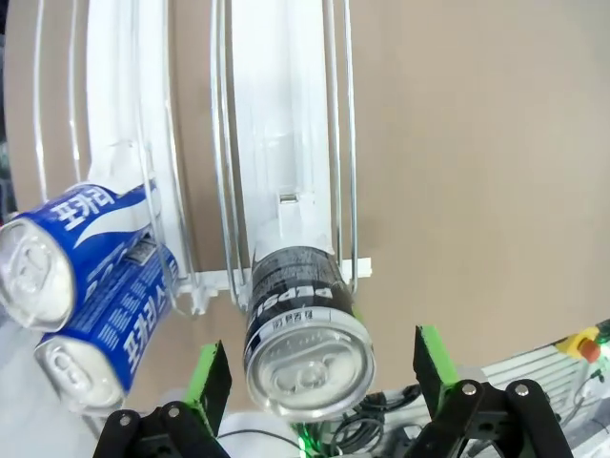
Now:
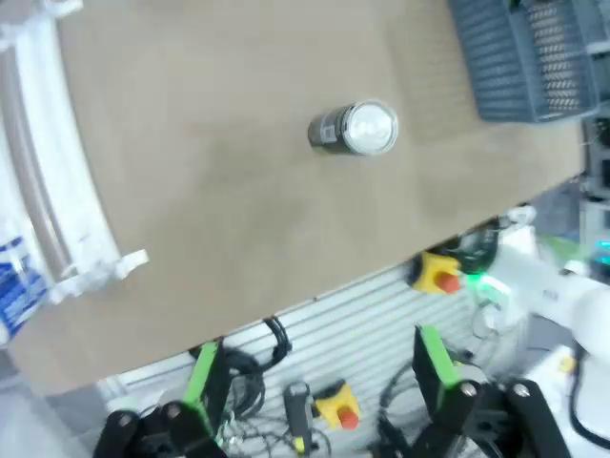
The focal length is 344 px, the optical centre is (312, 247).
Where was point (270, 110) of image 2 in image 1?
[565, 128]
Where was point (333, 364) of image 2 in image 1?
hidden
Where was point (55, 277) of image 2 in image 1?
[199, 264]
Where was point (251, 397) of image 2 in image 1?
[363, 435]
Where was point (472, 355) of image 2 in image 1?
[559, 419]
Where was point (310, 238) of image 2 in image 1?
[546, 290]
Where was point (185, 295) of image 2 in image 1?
[397, 333]
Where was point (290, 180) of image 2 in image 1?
[557, 219]
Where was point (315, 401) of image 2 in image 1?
hidden
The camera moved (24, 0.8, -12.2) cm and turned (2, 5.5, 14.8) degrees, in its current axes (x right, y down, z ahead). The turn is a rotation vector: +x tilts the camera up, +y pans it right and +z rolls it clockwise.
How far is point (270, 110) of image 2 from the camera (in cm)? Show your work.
Same point in image 1: (565, 128)
Lens distortion: too large to triangulate
Estimated depth ~ 41.0 cm
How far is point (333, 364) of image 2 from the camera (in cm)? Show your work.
Same point in image 1: hidden, so can't triangulate
Estimated depth ~ 70.7 cm
